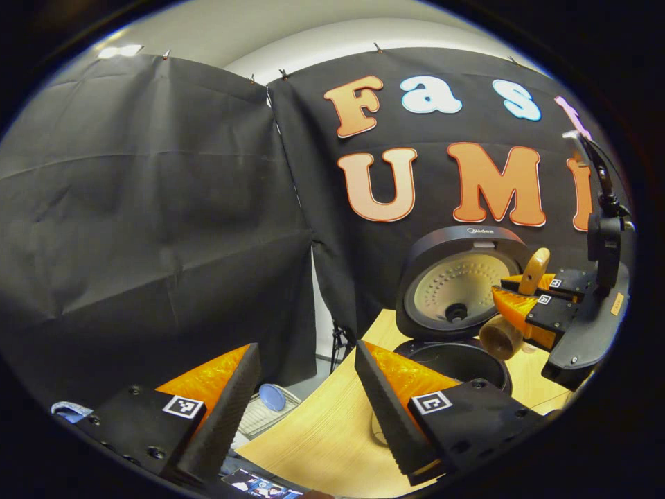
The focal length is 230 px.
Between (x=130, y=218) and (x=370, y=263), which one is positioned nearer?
(x=130, y=218)

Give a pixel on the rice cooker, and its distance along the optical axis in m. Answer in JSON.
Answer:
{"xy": [454, 325], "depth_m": 0.359}

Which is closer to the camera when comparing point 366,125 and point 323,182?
point 366,125

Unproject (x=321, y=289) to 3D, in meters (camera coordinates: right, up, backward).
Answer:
(-0.058, -0.243, -1.173)

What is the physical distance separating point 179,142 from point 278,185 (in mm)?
502

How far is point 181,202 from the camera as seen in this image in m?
0.513

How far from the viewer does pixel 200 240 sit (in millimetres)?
566

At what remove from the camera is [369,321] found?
114.8 centimetres

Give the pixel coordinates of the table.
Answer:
[327, 430]

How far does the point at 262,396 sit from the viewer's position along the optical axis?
2.929 feet

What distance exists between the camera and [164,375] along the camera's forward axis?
38.9 centimetres

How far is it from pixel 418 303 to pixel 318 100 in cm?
109.4

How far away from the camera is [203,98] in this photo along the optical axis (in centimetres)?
56.3

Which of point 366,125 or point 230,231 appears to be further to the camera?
point 366,125

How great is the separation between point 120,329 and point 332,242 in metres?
0.960

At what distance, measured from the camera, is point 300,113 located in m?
0.961

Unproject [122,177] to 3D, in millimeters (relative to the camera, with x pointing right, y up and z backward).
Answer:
(-517, 214, -340)

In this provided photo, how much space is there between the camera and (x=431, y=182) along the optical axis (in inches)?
28.73

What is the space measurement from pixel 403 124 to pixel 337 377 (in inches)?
39.48
